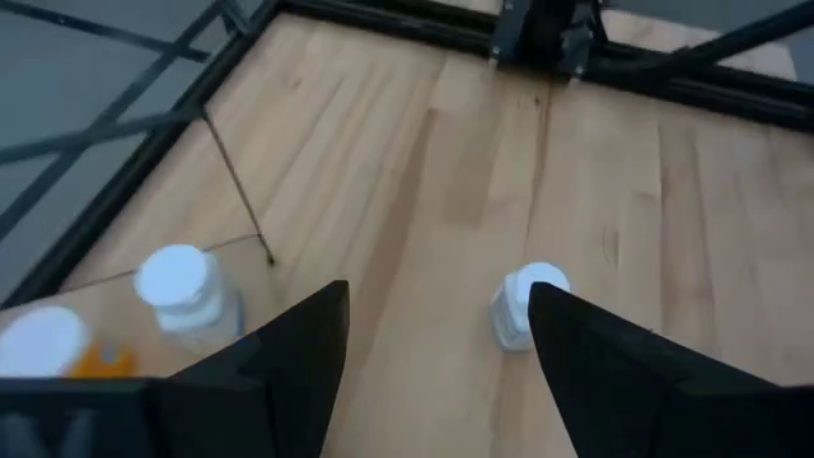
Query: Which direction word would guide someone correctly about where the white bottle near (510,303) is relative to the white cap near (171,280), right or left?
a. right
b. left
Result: a. right
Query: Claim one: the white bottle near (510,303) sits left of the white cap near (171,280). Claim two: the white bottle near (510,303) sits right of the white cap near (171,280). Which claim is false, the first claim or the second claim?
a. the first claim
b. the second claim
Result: a. the first claim
